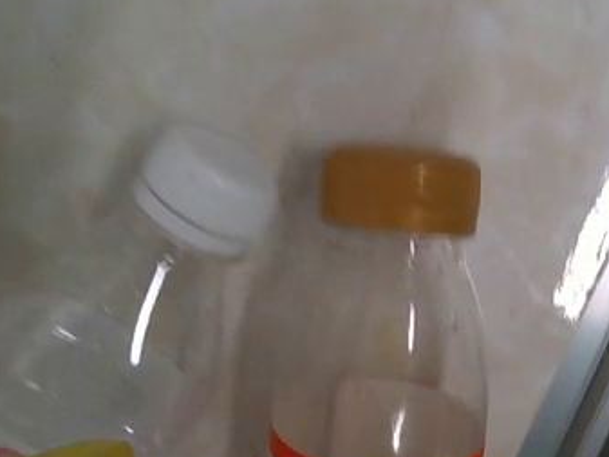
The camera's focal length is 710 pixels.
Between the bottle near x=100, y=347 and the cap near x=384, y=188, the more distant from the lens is the bottle.
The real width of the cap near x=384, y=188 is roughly 1.9 centimetres.
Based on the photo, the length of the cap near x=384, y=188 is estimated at 3.9 centimetres.
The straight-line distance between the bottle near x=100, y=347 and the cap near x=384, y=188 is 10.9 centimetres.
